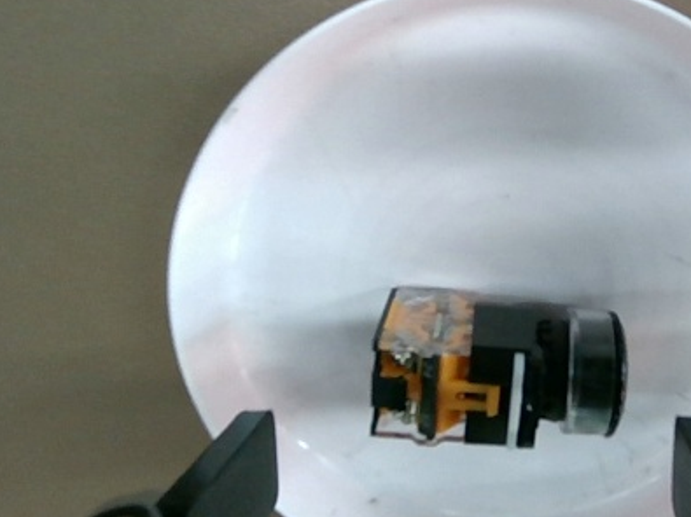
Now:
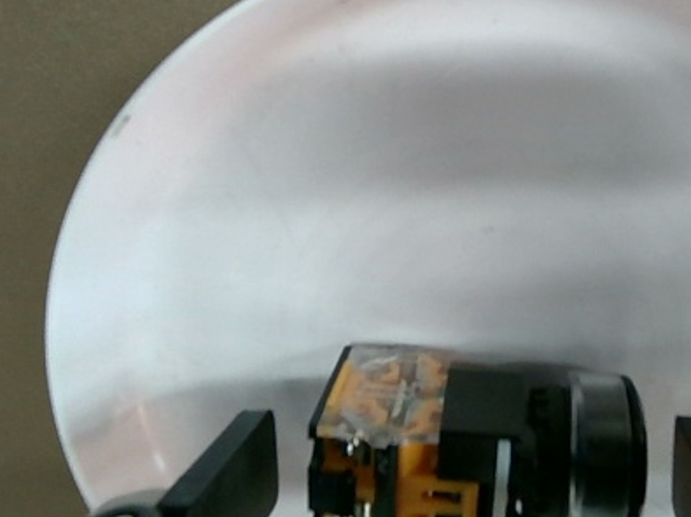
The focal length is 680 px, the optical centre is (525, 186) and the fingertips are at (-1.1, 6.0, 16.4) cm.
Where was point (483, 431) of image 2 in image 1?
[503, 346]
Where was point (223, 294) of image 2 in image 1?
[296, 247]
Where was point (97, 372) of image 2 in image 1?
[202, 308]
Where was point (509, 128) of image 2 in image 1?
[522, 116]
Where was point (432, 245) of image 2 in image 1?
[461, 208]
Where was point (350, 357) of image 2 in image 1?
[397, 296]
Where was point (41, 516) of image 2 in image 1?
[161, 419]
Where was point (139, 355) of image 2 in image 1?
[231, 295]
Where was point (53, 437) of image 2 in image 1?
[172, 356]
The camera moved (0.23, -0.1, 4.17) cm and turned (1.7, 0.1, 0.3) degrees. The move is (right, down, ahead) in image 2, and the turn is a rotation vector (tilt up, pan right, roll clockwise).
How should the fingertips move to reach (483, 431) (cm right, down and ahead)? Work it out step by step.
Same point in image 1: (503, 346)
Lens distortion: small
Corrected for the turn = (503, 346) rotated by (-1.7, -0.1, -0.3) degrees = (503, 368)
Shift in y = 368 - 431 = -63 px
Pixels from centre = 368 - 186 = 182 px
Depth = (focal length * move down - pixels from centre * move ahead) / shift = (680 * (-0.1) - 182 * 4.17) / (-63) = (-68 - 758.94) / (-63) = -826.94 / (-63) = 13.1 cm
Right of the camera = (x - centre x) * depth / focal length = (483 - 525) * 13.1 / 680 = -0.8 cm
Down from the camera = (y - centre y) * depth / focal length = (431 - 186) * 13.1 / 680 = 4.7 cm
From the fingertips = (right, down, depth) - fingertips = (-0.8, 4.7, 13.1) - (-1.1, 6.0, 16.4) = (0.3, -1.3, -3.3) cm
Between the fingers? maybe
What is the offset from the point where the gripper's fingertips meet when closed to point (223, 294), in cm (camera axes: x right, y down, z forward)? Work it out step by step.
Same point in image 1: (296, 247)
Lens distortion: small
Corrected for the turn = (296, 247) rotated by (-1.7, -0.1, -0.3) degrees = (294, 269)
Shift in x = 294 - 223 = 71 px
Pixels from centre = 294 - 525 = -231 px
Depth = (focal length * move right - pixels from centre * move ahead) / shift = (680 * 0.23 - (-231) * 4.17) / 71 = (156.4 - (-963.27)) / 71 = 1119.67 / 71 = 15.8 cm
Right of the camera = (x - centre x) * depth / focal length = (223 - 525) * 15.8 / 680 = -7.0 cm
Down from the camera = (y - centre y) * depth / focal length = (294 - 186) * 15.8 / 680 = 2.5 cm
From the fingertips = (right, down, depth) - fingertips = (-7.0, 2.5, 15.8) - (-1.1, 6.0, 16.4) = (-5.9, -3.5, -0.6) cm
Between the fingers? no
